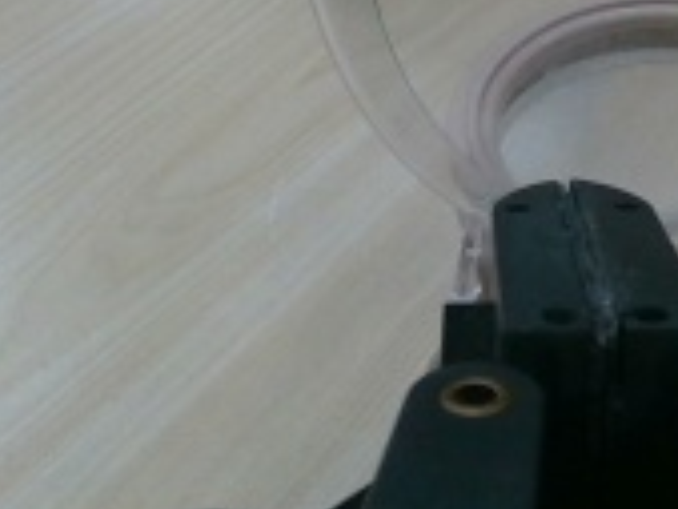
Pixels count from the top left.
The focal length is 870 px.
Between the spot at pixel (615, 322) and the spot at pixel (322, 314), the more distant from the lens is the spot at pixel (322, 314).
The spot at pixel (78, 498) appears at a camera distance of 23.6 centimetres.
Measured from the camera, the farther of the spot at pixel (142, 186) and the spot at pixel (318, 378) is the spot at pixel (142, 186).
